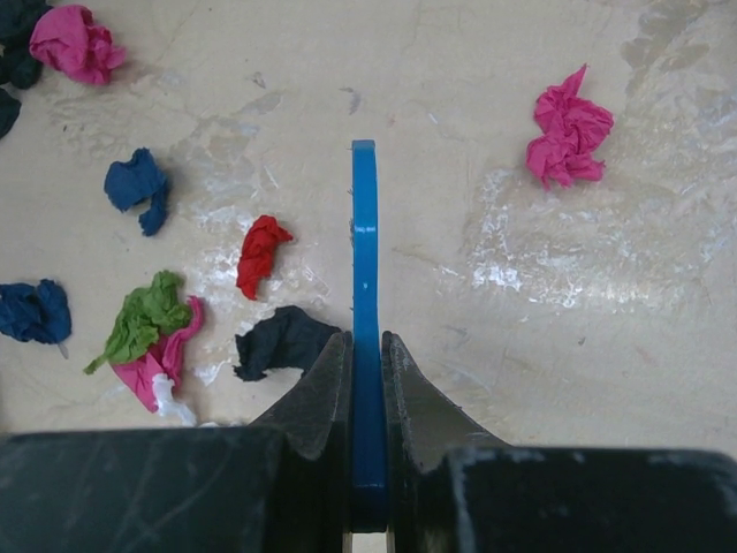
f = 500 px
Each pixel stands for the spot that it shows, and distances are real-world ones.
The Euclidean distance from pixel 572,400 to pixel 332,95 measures twenty-five centimetres.
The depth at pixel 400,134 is thirty-three centimetres.
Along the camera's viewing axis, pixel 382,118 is thirty-three centimetres out.
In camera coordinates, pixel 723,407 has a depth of twenty-eight centimetres.
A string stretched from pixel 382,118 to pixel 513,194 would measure ten centimetres.
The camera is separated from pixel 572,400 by twenty-nine centimetres.
